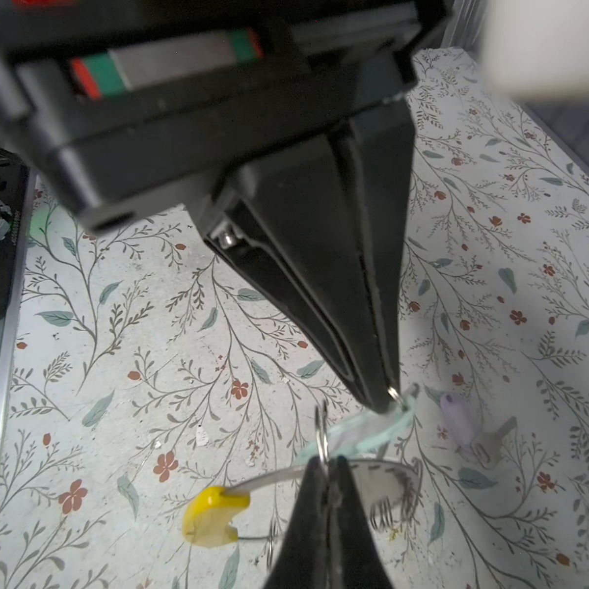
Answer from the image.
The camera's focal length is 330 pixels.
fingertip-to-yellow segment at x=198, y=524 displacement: left: 45mm; down: 34mm; forward: 7mm
